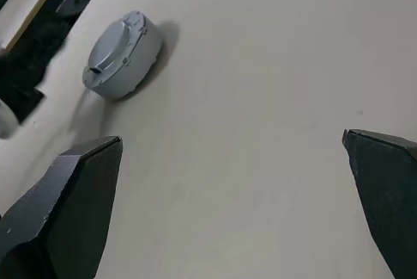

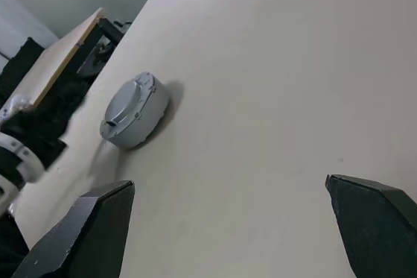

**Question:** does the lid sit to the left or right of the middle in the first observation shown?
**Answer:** Left.

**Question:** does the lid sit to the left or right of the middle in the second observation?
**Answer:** Left.

